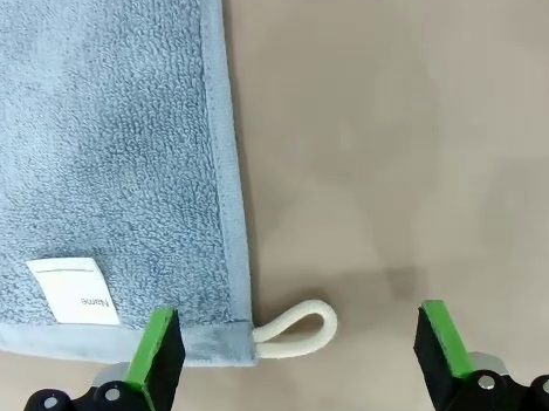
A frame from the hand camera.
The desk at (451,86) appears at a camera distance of 12.7 centimetres.
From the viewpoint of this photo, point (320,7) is 12.1 centimetres away.
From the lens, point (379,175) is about 13.7 centimetres away.
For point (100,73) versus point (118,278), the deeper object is point (118,278).
